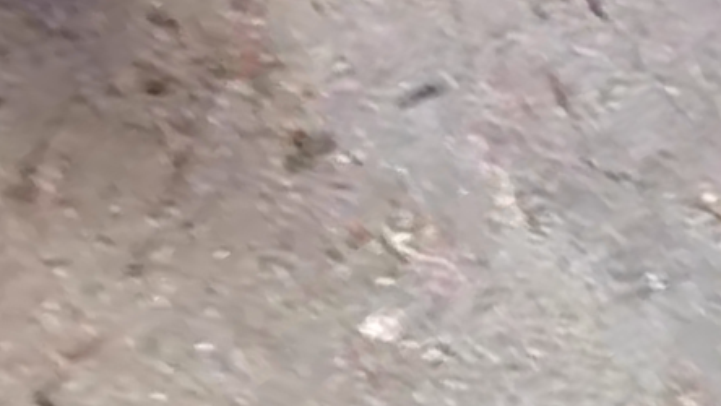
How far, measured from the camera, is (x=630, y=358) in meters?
0.433

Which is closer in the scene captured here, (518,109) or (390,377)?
(390,377)

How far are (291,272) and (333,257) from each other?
0.017 m

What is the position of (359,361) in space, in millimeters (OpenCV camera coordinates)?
(0, 58, 443)

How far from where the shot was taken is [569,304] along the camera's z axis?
0.446 metres

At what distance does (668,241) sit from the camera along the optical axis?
0.454m

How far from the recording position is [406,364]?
0.441 meters

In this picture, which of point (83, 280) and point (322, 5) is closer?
point (83, 280)

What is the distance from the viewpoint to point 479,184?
474 millimetres

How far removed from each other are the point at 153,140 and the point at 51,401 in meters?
0.114

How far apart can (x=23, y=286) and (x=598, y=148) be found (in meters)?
0.233

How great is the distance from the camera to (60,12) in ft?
1.718

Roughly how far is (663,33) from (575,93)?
0.049 metres

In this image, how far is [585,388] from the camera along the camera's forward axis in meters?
0.430

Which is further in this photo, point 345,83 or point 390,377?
point 345,83

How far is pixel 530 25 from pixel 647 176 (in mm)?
86

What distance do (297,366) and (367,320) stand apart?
0.102ft

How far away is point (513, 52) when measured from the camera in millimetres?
498

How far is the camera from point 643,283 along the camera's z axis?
1.468ft

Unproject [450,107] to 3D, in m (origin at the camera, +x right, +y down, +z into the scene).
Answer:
(0.038, -0.040, 0.489)

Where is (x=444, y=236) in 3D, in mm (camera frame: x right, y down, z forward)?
(33, 13, 465)
